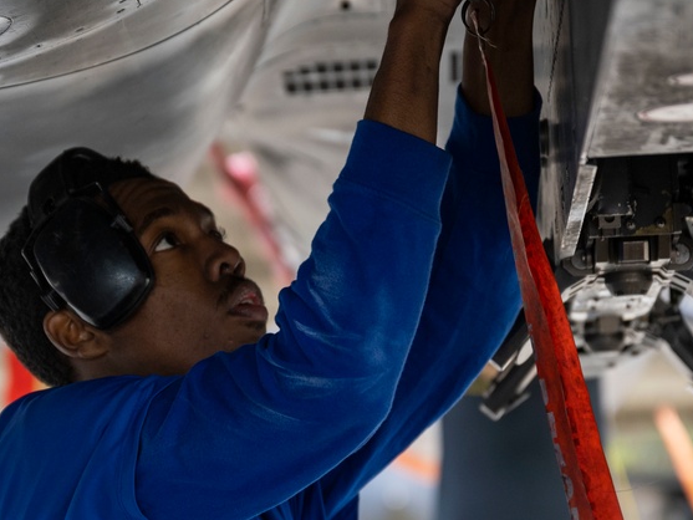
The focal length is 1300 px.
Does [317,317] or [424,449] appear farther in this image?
[424,449]

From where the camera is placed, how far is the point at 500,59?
168 cm

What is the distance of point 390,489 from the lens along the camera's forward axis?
12.2m

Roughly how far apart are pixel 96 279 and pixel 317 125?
1.44 metres

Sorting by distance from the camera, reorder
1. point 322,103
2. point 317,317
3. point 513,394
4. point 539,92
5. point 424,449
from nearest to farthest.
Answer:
point 317,317, point 539,92, point 513,394, point 322,103, point 424,449

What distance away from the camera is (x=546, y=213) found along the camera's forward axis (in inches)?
62.7

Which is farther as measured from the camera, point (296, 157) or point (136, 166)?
point (296, 157)

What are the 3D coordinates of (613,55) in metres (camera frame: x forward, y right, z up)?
(1.03, 0.21, 0.16)

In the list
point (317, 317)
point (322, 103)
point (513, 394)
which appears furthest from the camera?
point (322, 103)

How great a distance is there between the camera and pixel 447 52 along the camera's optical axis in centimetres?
245

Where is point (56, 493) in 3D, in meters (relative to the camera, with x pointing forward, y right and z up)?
(1.50, -0.33, -0.27)

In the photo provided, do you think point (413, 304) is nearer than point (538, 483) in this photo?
Yes

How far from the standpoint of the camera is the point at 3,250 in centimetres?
182

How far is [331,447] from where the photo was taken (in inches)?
54.5

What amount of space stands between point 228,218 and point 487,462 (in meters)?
6.35

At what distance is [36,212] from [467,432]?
1.73 metres

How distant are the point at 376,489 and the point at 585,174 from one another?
34.0 ft

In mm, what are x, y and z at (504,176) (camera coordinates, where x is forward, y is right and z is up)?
(1421, 173, 92)

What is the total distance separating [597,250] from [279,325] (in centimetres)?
39

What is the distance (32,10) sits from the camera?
1.66 meters

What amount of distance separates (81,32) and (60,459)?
2.03ft

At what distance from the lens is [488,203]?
5.63ft

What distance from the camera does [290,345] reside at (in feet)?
4.41
